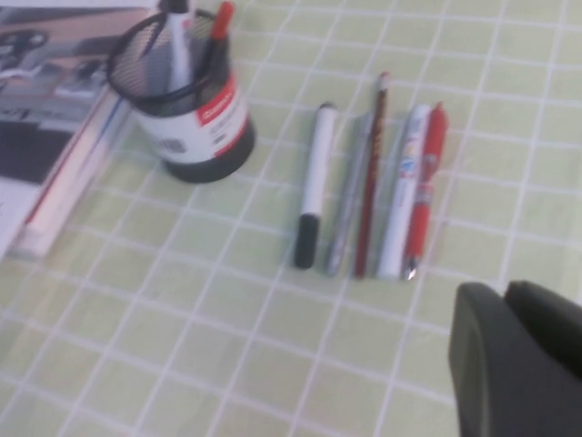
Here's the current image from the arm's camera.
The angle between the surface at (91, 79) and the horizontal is 1 degree.
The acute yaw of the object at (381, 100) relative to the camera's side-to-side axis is 80 degrees.
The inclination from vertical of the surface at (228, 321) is 90 degrees.
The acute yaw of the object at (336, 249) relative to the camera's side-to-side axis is 76 degrees.
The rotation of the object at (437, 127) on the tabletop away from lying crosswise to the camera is 75 degrees.
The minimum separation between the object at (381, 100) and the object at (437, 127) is 2.5 cm.
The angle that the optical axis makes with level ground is 56 degrees.
